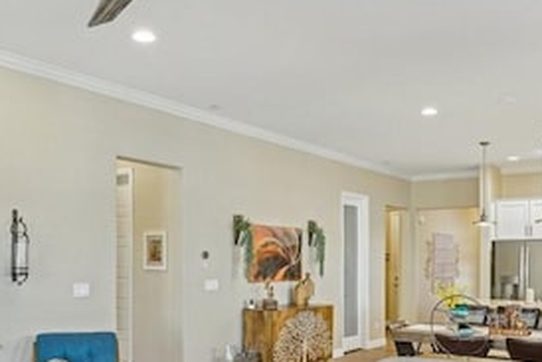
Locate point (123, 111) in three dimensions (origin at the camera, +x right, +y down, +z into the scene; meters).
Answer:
(-1.39, -0.63, 5.64)

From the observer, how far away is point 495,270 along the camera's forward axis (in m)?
9.60

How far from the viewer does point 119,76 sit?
5219 mm

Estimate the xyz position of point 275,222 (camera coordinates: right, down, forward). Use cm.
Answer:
(5, 55, 748)

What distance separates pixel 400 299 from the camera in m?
11.0

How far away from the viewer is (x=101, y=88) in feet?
17.7

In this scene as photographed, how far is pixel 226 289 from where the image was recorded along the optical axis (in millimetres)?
6675

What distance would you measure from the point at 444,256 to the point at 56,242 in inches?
312

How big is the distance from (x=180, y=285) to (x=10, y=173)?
2168mm

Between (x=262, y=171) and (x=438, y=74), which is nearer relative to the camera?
(x=438, y=74)

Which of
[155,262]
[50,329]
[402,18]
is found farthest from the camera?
[155,262]

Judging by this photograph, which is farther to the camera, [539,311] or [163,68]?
[539,311]

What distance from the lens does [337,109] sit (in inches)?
251

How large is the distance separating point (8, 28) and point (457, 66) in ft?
11.1

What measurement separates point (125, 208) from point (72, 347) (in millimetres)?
2634

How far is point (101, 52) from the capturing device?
15.3 feet

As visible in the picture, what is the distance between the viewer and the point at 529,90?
220 inches

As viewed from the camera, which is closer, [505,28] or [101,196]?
[505,28]

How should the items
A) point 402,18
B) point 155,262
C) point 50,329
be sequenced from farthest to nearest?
1. point 155,262
2. point 50,329
3. point 402,18

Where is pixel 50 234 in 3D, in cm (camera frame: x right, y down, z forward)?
(-183, 46, 486)

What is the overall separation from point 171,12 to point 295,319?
422 centimetres

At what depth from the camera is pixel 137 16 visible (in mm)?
3995

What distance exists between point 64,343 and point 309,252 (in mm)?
4163
